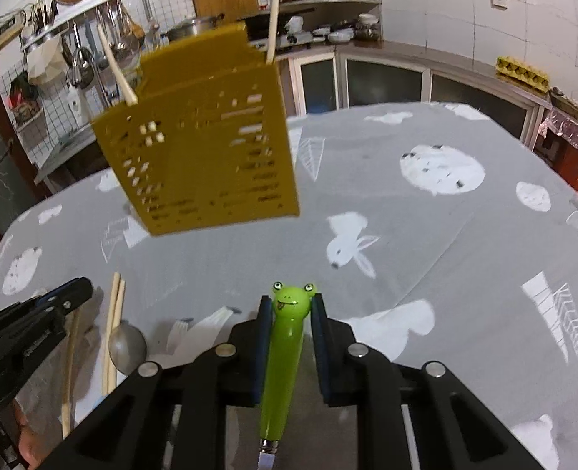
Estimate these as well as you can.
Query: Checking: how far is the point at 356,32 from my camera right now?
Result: Roughly 130.9 cm from the viewpoint.
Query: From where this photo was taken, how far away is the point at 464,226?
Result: Around 18.7 cm.
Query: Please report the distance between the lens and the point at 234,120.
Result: Maybe 16.2 cm.
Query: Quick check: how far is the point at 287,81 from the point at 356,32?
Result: Just about 80.5 cm.
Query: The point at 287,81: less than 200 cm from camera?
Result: yes
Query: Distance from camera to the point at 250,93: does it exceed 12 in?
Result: no
